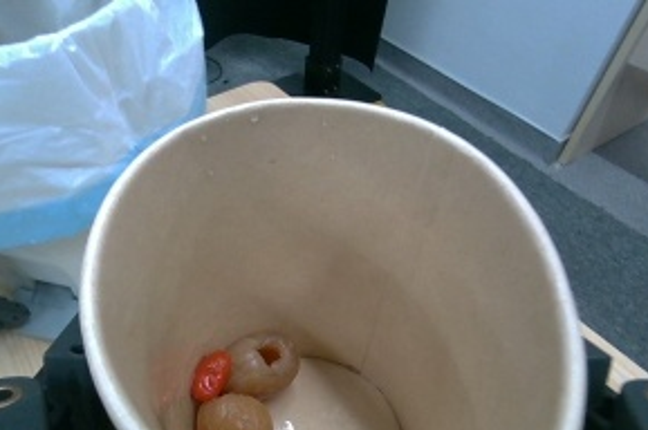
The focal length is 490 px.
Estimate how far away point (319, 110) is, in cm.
9.6
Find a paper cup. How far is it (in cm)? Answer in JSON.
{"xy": [344, 325], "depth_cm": 15.5}
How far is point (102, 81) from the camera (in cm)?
26.5
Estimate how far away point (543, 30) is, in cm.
130.1
